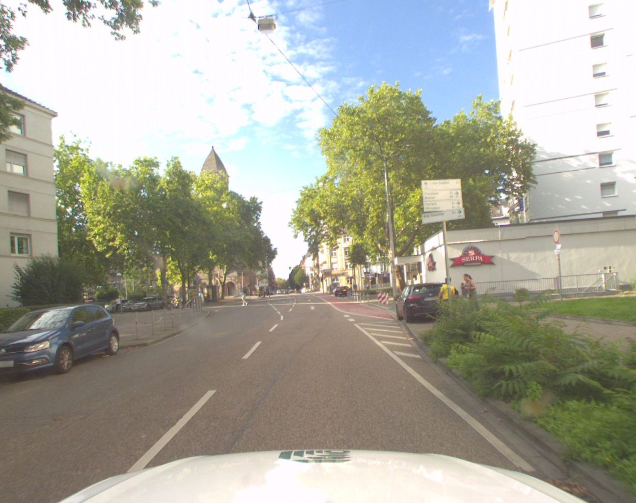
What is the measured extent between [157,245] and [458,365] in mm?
51715

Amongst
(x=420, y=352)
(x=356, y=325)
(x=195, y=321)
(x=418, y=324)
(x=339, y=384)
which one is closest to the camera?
(x=339, y=384)

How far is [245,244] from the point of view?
60.6m

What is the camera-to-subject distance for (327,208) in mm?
35667

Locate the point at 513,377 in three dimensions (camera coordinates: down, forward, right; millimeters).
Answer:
(1356, 4681, 2117)

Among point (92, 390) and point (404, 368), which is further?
point (404, 368)

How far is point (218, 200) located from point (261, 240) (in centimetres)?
1005

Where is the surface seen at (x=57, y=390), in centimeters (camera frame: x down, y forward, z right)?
(231, 707, -441)

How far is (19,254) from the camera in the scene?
104 ft

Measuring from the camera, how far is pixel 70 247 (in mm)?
52979

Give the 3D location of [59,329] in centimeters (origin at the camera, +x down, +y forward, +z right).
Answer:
(165, 907, -555)

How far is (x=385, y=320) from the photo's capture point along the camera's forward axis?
60.2ft

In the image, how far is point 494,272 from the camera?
26349 mm

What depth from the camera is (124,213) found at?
42.7 metres

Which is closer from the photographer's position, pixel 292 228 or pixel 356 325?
pixel 356 325

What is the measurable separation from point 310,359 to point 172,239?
4279 cm

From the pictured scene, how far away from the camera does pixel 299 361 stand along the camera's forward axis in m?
8.79

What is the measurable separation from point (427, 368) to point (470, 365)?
161 cm

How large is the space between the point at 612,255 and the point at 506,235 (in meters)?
6.22

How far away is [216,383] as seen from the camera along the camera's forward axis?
22.7ft

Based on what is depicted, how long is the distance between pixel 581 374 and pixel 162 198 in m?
49.2

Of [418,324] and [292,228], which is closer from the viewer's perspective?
[418,324]

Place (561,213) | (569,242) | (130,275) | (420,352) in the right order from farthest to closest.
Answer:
1. (130,275)
2. (561,213)
3. (569,242)
4. (420,352)
